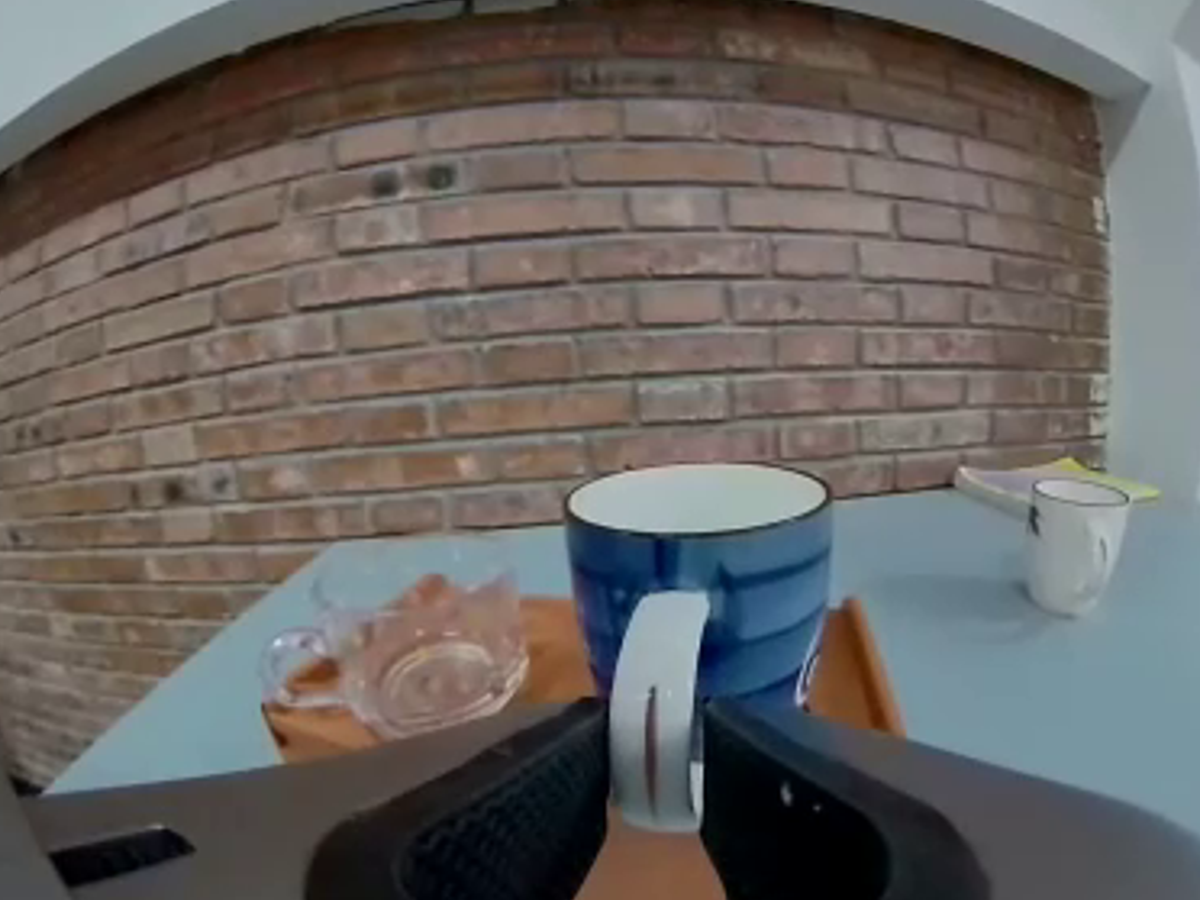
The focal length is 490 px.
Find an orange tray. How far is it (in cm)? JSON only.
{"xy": [656, 885], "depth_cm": 12.9}
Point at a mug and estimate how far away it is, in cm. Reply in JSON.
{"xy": [698, 566], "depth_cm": 10.7}
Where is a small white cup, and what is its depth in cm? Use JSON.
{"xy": [1079, 520], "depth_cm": 27.8}
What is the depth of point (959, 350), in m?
0.608
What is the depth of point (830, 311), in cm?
58.0
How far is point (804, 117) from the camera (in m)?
0.526
